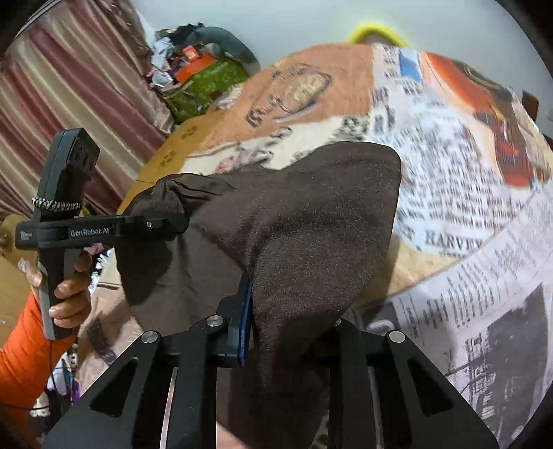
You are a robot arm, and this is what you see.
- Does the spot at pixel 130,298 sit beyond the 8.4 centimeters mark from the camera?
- yes
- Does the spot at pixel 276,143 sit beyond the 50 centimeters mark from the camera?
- no
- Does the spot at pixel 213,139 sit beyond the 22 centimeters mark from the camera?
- yes
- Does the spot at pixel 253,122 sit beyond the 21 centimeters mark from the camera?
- yes
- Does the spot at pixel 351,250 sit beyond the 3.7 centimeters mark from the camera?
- yes
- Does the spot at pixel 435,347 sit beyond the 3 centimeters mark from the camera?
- yes
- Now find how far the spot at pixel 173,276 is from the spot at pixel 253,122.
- Approximately 39.8 centimeters.
